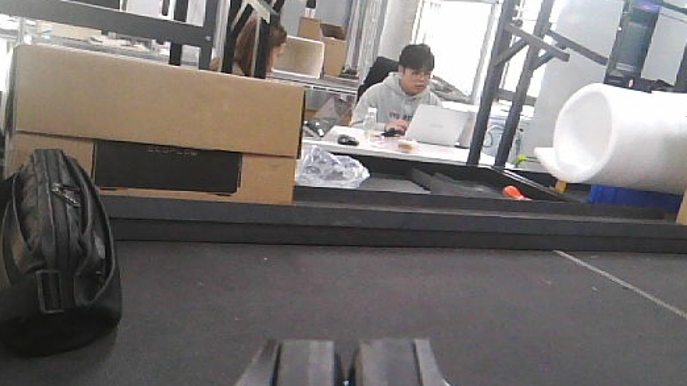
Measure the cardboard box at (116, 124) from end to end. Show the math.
Real size ≈ 47.7 cm
Edges: (3, 106), (297, 154)
Apparent size = √((297 - 3)² + (154 - 106)²) = 298 px
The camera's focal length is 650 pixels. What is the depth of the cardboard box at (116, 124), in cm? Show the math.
Depth = focal length × real size / apparent size = 650 × 47.7 / 298 = 104.0 cm
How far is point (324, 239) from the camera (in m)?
1.206
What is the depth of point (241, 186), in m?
1.181
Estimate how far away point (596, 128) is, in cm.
214.4
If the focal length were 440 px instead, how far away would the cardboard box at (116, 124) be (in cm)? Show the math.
Depth = focal length × real size / apparent size = 440 × 47.7 / 298 = 70.4 cm
